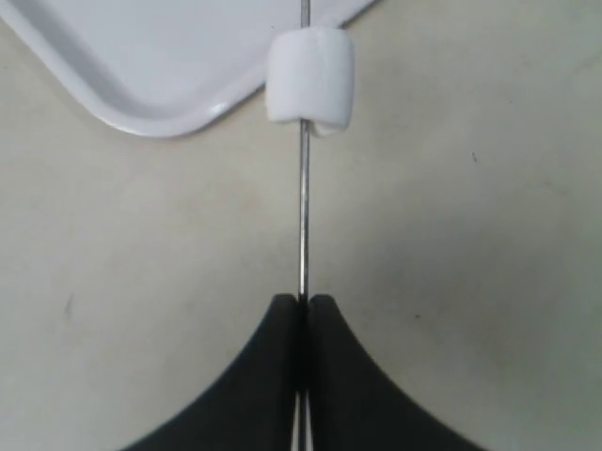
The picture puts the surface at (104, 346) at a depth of 0.158 metres.
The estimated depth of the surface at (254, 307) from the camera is 0.172 metres.
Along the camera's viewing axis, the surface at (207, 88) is 0.190 metres out.
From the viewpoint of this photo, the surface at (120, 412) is 0.153 metres away.
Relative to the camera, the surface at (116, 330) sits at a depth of 0.160 metres.
